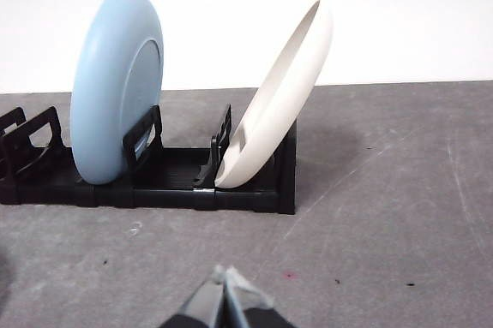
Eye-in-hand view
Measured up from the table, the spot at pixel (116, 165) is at 4.9cm.
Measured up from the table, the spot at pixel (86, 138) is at 9.5cm.
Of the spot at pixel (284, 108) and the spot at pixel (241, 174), the spot at pixel (284, 108) is higher.
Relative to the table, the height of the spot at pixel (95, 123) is 10.7cm.
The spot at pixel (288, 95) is 12.7cm above the table.
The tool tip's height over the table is 12.4cm.
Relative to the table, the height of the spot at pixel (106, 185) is 2.4cm.
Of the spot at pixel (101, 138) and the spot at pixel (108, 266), the spot at pixel (101, 138) is higher.
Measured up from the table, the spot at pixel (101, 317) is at 0.0cm.
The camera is 21.8cm above the table.
